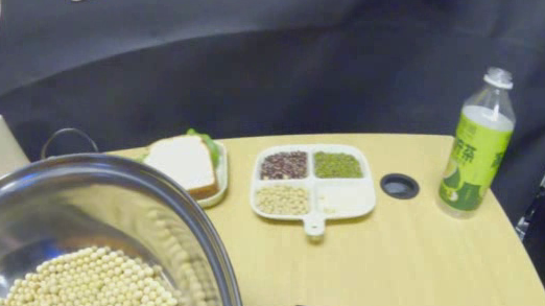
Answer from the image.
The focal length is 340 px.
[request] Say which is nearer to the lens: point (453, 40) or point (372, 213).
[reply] Point (372, 213).
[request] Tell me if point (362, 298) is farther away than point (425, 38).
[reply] No.
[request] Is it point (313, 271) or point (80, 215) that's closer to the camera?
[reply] Point (80, 215).
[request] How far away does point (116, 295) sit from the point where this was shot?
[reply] 18.9 cm.
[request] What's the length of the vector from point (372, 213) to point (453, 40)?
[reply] 46.0 cm.
